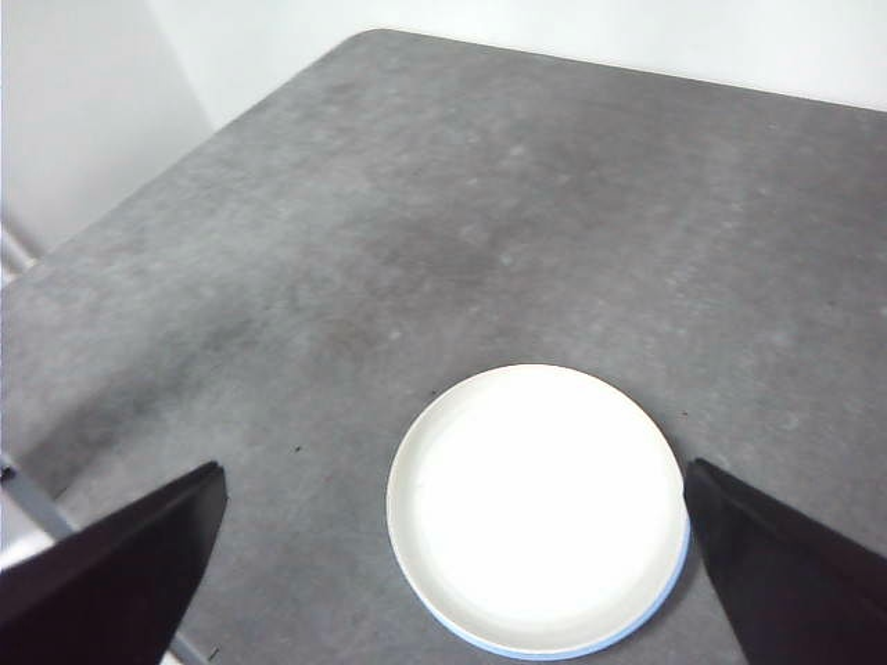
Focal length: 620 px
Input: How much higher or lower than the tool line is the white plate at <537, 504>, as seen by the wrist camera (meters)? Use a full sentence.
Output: In the gripper's frame, the white plate at <537, 504> sits relative to its pointing line, up or down, at 0.207 m down.
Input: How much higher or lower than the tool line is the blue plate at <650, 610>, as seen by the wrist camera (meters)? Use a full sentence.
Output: In the gripper's frame, the blue plate at <650, 610> sits relative to its pointing line, up or down, at 0.225 m down.
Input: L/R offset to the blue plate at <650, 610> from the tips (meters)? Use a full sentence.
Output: Centering the tool tip on the blue plate at <650, 610> calls for a sideways translation of 0.119 m right.
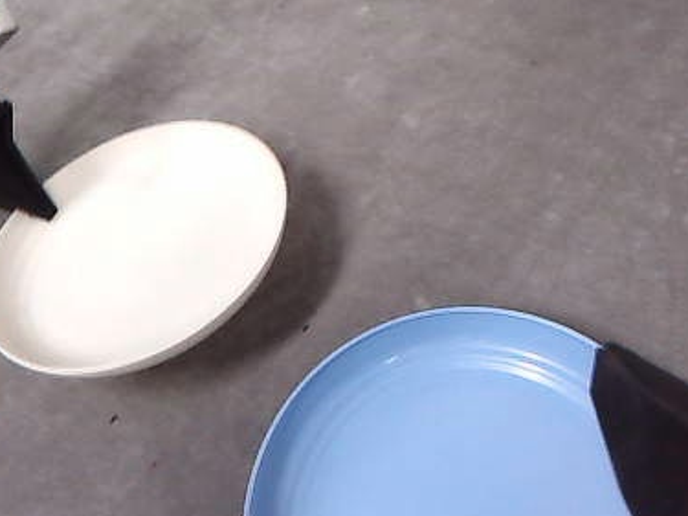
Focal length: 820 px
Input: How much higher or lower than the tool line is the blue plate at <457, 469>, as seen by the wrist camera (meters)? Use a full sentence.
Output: In the gripper's frame, the blue plate at <457, 469> sits relative to its pointing line, up or down, at 0.198 m down.
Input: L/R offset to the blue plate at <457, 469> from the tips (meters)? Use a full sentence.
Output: Centering the tool tip on the blue plate at <457, 469> calls for a sideways translation of 0.079 m right.
